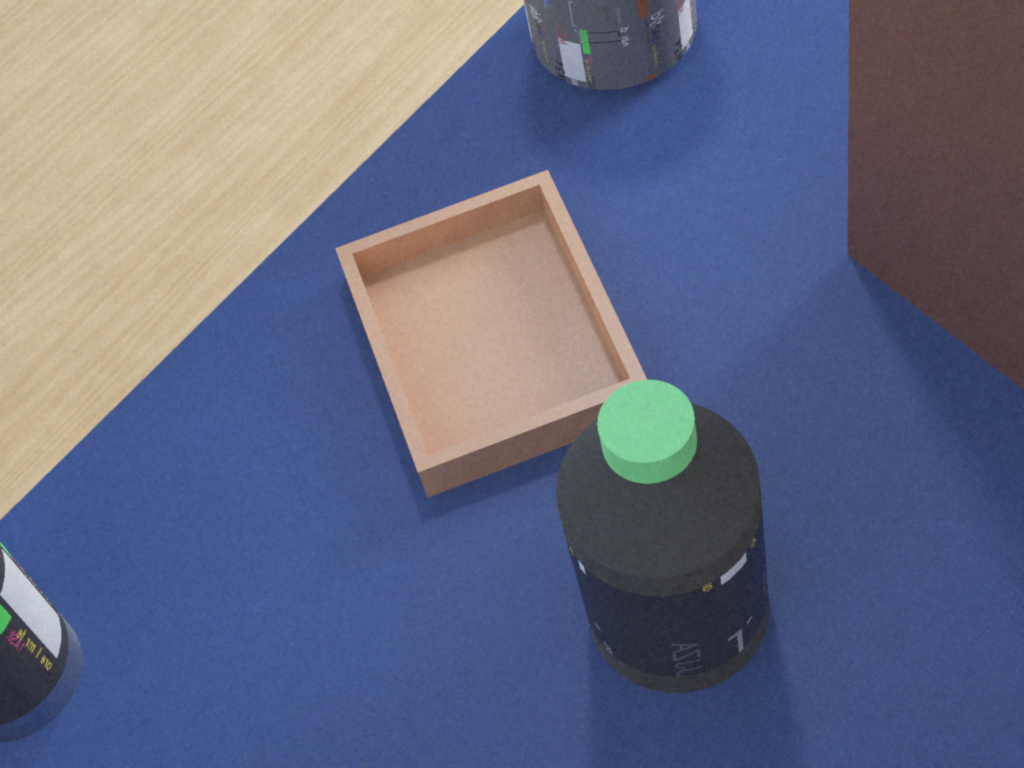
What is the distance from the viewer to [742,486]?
57.8cm

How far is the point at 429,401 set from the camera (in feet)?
2.401

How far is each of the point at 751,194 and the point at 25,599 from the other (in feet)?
1.121

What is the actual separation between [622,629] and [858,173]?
206 millimetres

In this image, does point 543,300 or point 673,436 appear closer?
point 673,436

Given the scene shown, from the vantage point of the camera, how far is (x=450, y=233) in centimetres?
76.8

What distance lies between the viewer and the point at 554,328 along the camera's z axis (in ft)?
2.434

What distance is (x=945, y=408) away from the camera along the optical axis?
0.697 m

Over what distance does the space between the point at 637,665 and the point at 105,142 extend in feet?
4.911

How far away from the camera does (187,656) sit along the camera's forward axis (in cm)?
68.9

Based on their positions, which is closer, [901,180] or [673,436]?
[673,436]

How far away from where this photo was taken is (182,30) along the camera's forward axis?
6.817ft

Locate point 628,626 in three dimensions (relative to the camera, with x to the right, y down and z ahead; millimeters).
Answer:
(40, 82, 611)

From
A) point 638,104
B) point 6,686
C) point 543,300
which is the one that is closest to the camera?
point 6,686

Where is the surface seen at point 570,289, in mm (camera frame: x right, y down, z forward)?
(24, -40, 751)

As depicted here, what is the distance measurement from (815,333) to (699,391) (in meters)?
0.053

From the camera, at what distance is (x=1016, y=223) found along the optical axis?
2.051ft
